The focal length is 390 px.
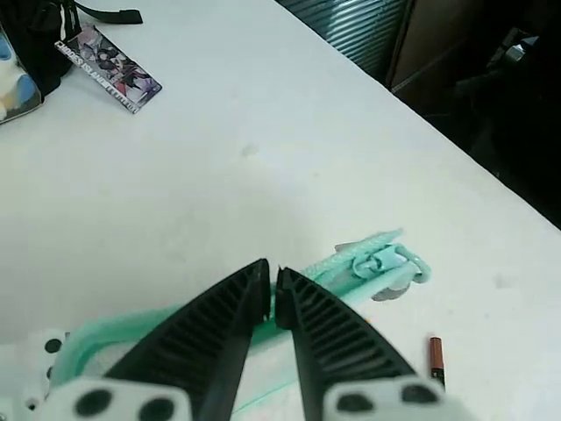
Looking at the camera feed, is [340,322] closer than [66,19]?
Yes

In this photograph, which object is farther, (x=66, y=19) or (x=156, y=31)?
(x=156, y=31)

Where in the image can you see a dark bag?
[26,45]

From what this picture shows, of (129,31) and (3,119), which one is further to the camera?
(129,31)

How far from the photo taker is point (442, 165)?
444 millimetres

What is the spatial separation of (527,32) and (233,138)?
141.9 centimetres

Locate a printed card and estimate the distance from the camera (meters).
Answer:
(110,60), 0.401 meters

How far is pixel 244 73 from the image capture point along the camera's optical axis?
468 mm

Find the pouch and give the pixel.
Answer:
[342, 267]

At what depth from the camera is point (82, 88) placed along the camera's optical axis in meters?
0.42

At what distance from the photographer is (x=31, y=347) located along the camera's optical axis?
29.9cm

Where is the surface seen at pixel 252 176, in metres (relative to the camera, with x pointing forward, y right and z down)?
(0.406, -0.037, -0.035)

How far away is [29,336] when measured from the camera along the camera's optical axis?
0.993 ft

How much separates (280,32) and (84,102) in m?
0.25

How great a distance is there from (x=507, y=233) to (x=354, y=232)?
0.17 meters

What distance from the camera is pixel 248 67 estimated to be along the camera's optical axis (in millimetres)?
473

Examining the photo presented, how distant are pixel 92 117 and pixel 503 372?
17.99 inches

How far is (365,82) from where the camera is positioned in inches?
19.29

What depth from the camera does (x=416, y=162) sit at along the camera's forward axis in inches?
17.40

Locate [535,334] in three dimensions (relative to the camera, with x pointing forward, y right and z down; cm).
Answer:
(36.5, 22.7, 11.4)
